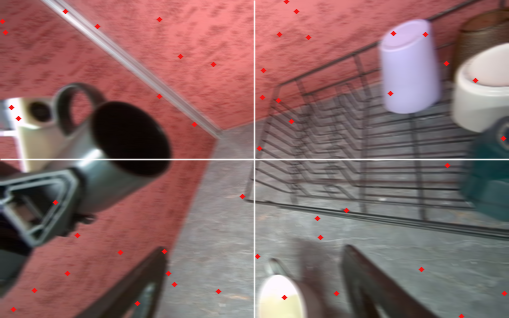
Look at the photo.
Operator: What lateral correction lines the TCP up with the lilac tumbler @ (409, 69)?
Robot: Should be 26.3 cm right.
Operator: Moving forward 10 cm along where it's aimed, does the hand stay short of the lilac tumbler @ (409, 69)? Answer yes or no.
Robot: Yes
